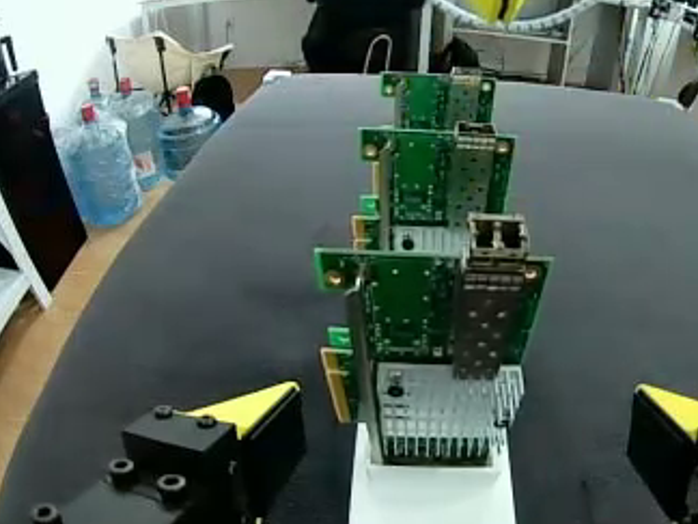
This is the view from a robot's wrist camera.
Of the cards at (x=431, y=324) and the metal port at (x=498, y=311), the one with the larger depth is the cards.
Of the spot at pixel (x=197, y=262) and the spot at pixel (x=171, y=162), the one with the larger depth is the spot at pixel (x=171, y=162).
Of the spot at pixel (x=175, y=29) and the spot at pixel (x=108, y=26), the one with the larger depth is the spot at pixel (x=175, y=29).
